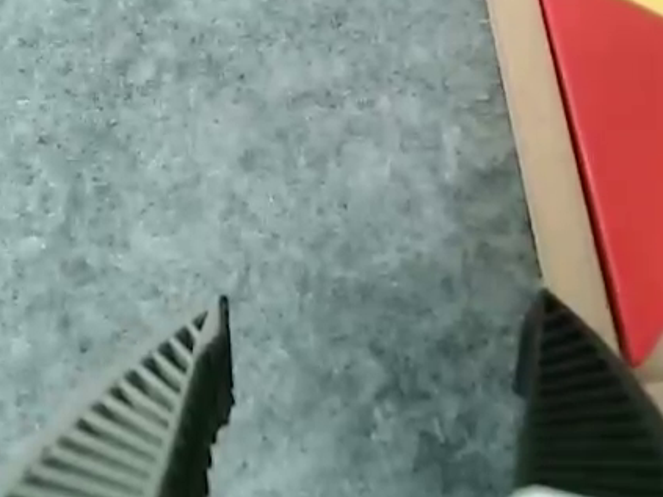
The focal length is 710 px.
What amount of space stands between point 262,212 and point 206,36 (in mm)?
50

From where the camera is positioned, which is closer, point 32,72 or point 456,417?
point 456,417

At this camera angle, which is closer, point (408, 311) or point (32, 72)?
point (408, 311)

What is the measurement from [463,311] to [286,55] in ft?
0.24

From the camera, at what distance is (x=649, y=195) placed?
0.471 ft

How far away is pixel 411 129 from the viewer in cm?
16.0

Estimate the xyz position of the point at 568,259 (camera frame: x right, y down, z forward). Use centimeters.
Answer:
(4.8, 0.2, 14.7)

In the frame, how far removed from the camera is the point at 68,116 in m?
0.17

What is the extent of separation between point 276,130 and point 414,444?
0.248 feet

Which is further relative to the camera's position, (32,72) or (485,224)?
(32,72)

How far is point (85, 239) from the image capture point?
0.17 meters

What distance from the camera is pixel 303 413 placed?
0.15 meters

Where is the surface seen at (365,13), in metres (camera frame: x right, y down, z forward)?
(0.008, -0.057, 0.169)

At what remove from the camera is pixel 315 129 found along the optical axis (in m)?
0.16

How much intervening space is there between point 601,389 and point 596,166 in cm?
6.0

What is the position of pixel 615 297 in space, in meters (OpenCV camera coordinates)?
(0.055, 0.009, 0.140)

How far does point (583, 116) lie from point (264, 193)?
71 mm

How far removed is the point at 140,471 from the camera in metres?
0.09

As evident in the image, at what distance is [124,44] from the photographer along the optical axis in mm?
178

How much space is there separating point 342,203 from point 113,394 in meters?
0.07

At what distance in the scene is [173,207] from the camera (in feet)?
0.54
